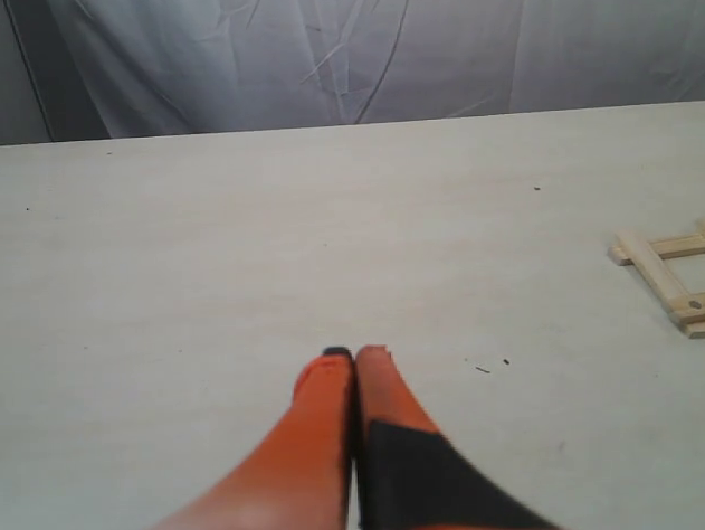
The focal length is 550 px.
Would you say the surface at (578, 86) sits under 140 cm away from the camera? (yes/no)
yes
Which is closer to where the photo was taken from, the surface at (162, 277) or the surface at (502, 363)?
the surface at (502, 363)
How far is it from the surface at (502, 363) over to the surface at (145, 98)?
71.5 cm
